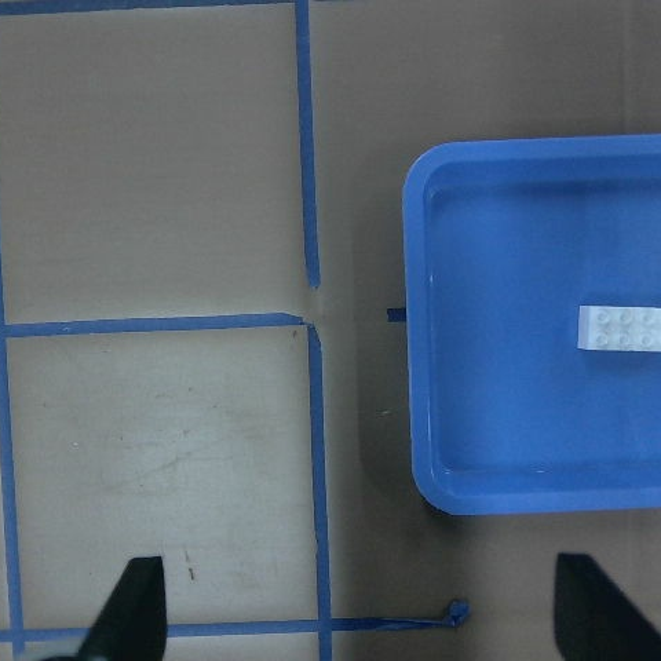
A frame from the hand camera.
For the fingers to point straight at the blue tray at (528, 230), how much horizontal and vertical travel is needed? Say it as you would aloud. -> Right one hundred forty-six millimetres, up ninety-eight millimetres.
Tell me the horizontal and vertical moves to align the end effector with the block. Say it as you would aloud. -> Right one hundred ninety-nine millimetres, up twenty-seven millimetres.
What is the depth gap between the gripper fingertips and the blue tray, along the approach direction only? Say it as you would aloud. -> Three hundred thirty-four millimetres.
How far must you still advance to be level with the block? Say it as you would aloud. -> Three hundred ten millimetres.
